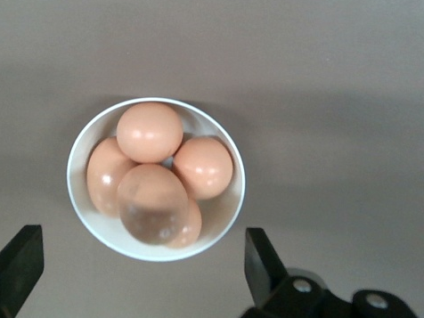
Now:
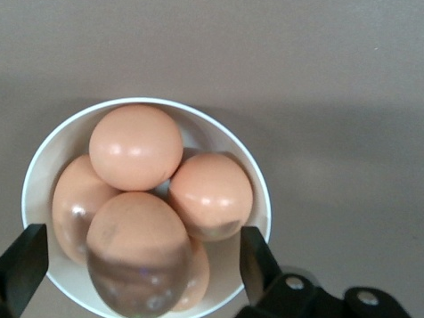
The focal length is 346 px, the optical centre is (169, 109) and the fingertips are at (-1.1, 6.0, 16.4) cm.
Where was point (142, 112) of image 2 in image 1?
[153, 108]
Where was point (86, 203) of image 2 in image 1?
[114, 171]
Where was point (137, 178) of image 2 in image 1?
[150, 154]
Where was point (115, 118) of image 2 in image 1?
[134, 112]
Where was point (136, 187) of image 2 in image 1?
[150, 160]
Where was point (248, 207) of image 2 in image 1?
[230, 175]
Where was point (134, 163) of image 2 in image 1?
[148, 144]
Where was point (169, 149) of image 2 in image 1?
[173, 134]
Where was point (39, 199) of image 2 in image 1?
[78, 168]
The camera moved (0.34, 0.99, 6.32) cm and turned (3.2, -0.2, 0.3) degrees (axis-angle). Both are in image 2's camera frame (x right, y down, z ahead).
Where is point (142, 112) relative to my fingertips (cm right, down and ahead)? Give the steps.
In image 1: (153, 108)
Lens distortion: small
With the camera's turn undone = (153, 108) rotated by (-3.2, 0.2, -0.3) degrees = (154, 127)
Shift in y = 127 − 112 = 15 px
Pixels from centre = 127 − 109 = 18 px
Depth = (focal length × move down − pixels from centre × move ahead) / shift = (346 × 0.99 − 18 × 6.32) / 15 = (342.54 − 113.76) / 15 = 228.78 / 15 = 15.3 cm
Right of the camera = (x − centre x) × depth / focal length = (142 − 169) × 15.3 / 346 = -1.2 cm
Down from the camera = (y − centre y) × depth / focal length = (112 − 109) × 15.3 / 346 = 0.1 cm
Offset = (right, down, depth) − fingertips = (-1.2, 0.1, 15.3) − (-1.1, 6.0, 16.4) = (-0.1, -5.9, -1.1) cm
Would closing now pinch that exact spot? no
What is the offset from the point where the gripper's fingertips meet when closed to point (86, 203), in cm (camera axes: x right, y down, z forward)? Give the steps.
In image 1: (114, 171)
Lens distortion: small
With the camera's turn undone = (114, 171) rotated by (-3.2, 0.2, -0.3) degrees = (115, 191)
Shift in x = 115 − 86 = 29 px
Pixels from centre = 115 − 169 = -54 px
Depth = (focal length × move right − pixels from centre × move ahead) / shift = (346 × 0.34 − (-54) × 6.32) / 29 = (117.64 − (-341.28)) / 29 = 458.92 / 29 = 15.8 cm
Right of the camera = (x − centre x) × depth / focal length = (86 − 169) × 15.8 / 346 = -3.8 cm
Down from the camera = (y − centre y) × depth / focal length = (203 − 109) × 15.8 / 346 = 4.3 cm
Offset = (right, down, depth) − fingertips = (-3.8, 4.3, 15.8) − (-1.1, 6.0, 16.4) = (-2.7, -1.7, -0.6) cm
Would closing now pinch that exact spot? maybe
